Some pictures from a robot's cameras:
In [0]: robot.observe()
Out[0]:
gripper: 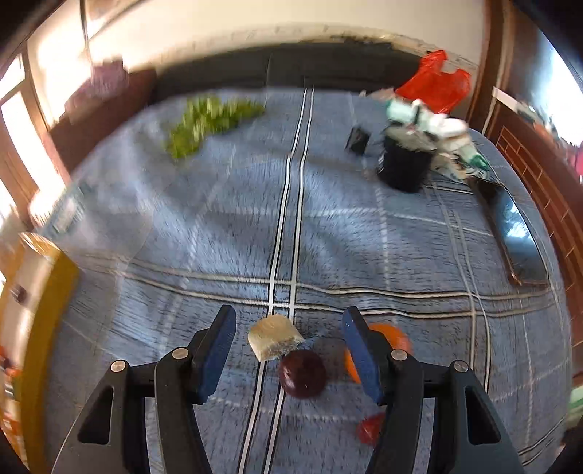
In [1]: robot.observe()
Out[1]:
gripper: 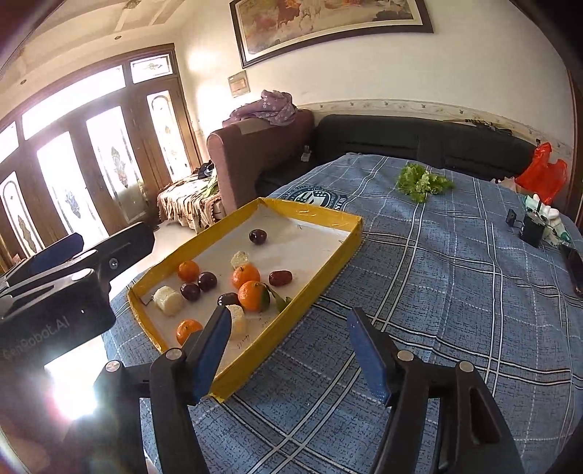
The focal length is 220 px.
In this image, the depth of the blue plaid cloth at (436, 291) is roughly 0.234 m.
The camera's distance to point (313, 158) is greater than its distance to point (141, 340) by 1.403 m.
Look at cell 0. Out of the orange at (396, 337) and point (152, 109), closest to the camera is the orange at (396, 337).
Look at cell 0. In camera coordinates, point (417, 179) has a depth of 0.191 m.
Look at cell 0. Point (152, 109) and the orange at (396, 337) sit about 0.629 m from each other.
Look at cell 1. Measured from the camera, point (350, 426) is 0.143 m away.
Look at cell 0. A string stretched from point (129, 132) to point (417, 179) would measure 0.543 m.
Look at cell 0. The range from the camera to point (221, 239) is 0.176 m.
